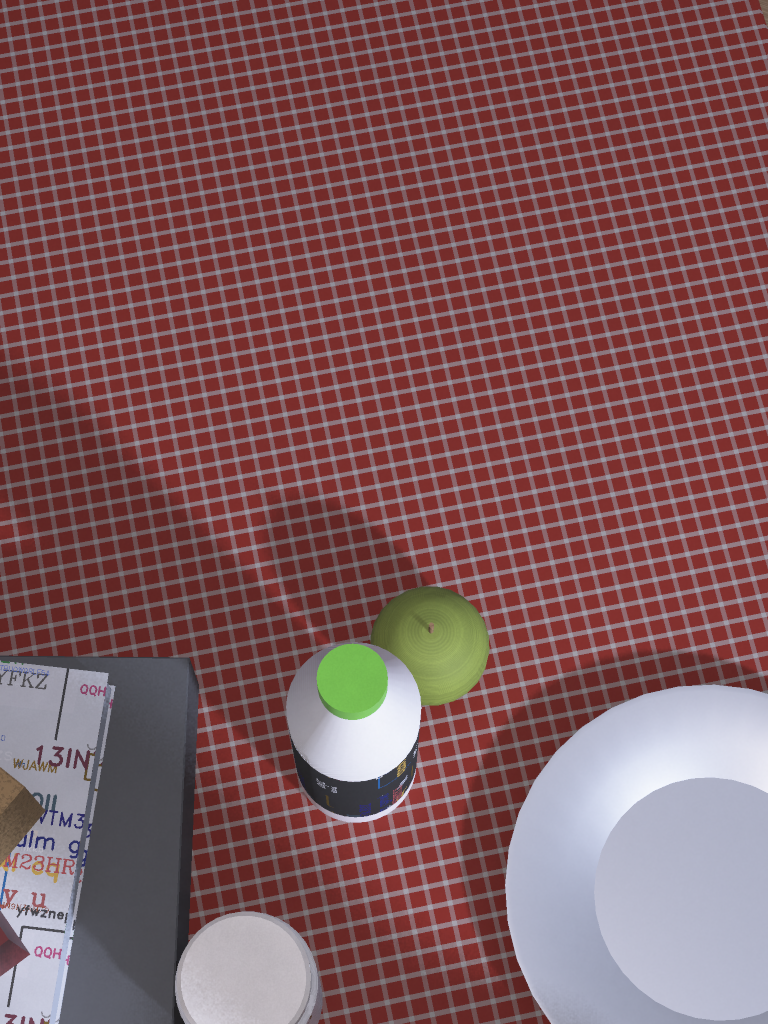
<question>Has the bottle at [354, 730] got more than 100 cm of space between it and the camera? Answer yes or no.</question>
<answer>No</answer>
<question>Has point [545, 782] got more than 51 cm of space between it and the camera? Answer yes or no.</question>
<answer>Yes</answer>
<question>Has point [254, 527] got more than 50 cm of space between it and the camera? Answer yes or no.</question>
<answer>Yes</answer>
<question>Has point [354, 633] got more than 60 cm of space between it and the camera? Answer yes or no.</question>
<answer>Yes</answer>
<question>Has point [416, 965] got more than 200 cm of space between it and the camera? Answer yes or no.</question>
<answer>No</answer>
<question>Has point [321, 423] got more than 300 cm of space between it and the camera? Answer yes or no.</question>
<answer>No</answer>
